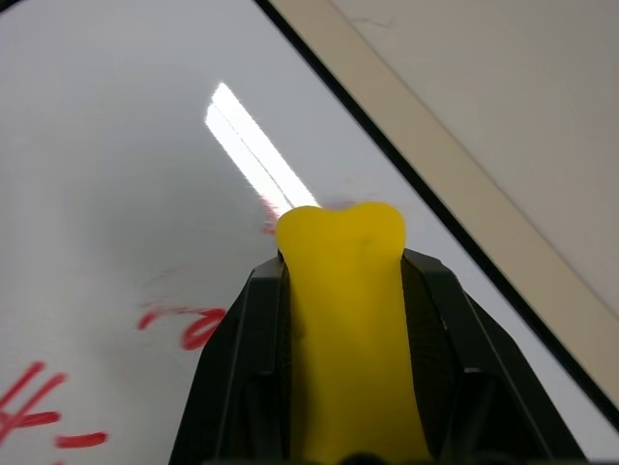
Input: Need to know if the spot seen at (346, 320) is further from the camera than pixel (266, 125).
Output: no
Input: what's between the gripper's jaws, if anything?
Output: there's a yellow object with a rounded, slightly notched end between the black jaws.
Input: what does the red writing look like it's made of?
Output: marker ink
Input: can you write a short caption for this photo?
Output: a robot gripper with something yellow between its jaws, over a shiny white surface with red marks.
